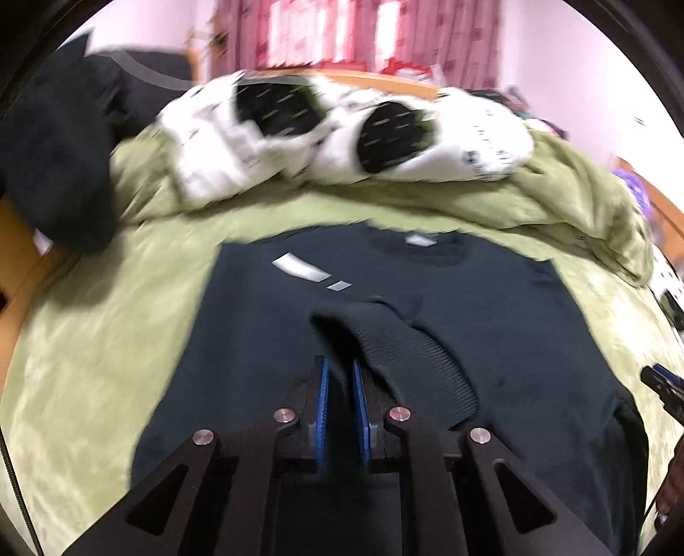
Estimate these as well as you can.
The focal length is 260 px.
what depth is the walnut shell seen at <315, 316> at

I can't find the walnut shell in this picture.

Which of the sweater seen at <491, 308> and point <221, 407> is at the greater distance from the camera?

The sweater seen at <491, 308>

How far is point <520, 374> from point <435, 134>?

0.359 m

What is the distance between the camera and point <464, 158>?

0.348 m

